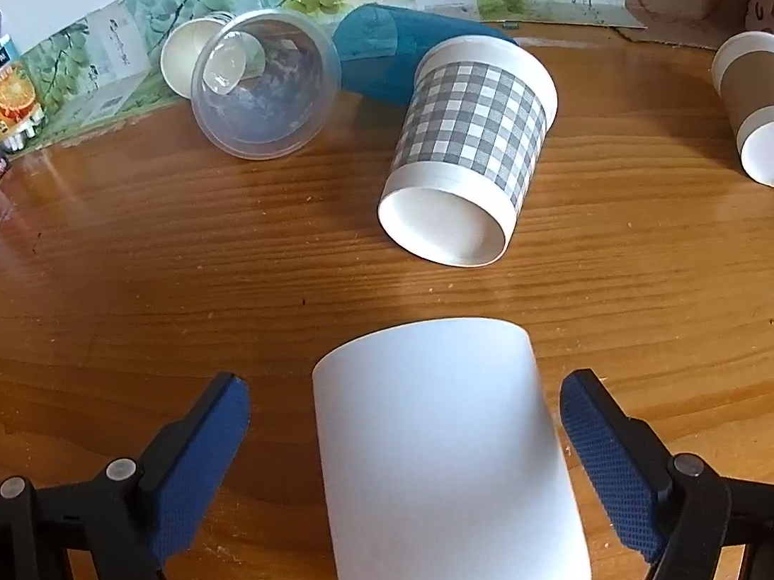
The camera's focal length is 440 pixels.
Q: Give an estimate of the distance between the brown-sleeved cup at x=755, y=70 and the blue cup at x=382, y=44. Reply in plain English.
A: Between the brown-sleeved cup at x=755, y=70 and the blue cup at x=382, y=44, the distance is 0.228 metres.
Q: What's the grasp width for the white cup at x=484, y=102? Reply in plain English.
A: For the white cup at x=484, y=102, the width is 0.054 metres.
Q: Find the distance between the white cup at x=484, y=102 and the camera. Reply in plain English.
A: From where the picture was taken, the white cup at x=484, y=102 is about 0.160 metres away.
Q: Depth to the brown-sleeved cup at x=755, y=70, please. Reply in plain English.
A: The z-distance from the camera to the brown-sleeved cup at x=755, y=70 is 0.179 metres.
